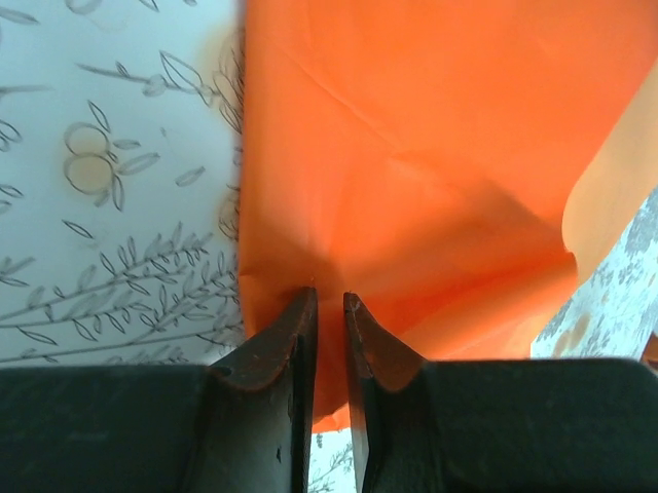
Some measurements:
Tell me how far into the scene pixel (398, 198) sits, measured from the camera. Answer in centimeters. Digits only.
15.9
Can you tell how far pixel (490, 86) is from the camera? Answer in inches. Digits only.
6.9
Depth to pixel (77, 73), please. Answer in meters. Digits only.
0.089
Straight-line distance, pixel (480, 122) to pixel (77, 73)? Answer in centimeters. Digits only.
15.1
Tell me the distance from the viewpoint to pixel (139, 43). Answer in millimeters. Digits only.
95
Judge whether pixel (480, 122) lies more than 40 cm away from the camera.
no
